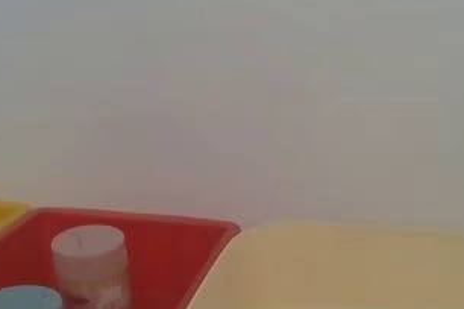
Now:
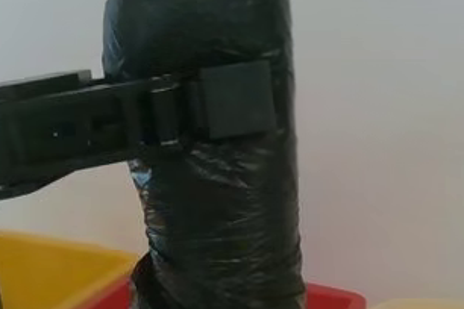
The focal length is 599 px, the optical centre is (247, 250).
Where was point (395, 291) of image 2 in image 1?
[271, 220]
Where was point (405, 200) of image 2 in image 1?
[274, 136]
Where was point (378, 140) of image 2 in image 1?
[245, 81]
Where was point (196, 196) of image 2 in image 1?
moved
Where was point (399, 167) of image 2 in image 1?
[266, 105]
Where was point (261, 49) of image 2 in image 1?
moved
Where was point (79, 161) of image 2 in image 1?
moved
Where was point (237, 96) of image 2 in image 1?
moved
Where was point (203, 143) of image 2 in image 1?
moved
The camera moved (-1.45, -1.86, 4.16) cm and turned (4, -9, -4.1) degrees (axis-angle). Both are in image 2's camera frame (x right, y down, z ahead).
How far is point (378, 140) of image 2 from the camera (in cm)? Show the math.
Same point in image 1: (245, 81)
Lens distortion: small
Corrected for the turn = (245, 81) rotated by (-4, 9, 4.1) degrees = (350, 127)
Parallax in x = 350 − 378 = -28 px
Pixels from centre = 350 − 247 = 103 px
Depth = (focal length × move right − pixels from centre × move ahead) ÷ parallax = (599 × (-1.45) − 103 × 4.16) ÷ (-28) = (-868.55 − 428.48) ÷ (-28) = -1297.03 ÷ (-28) = 46.3 cm
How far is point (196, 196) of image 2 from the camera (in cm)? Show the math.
Same point in image 1: it moved, so can't triangulate
Estimated depth ≈ 15.7 cm
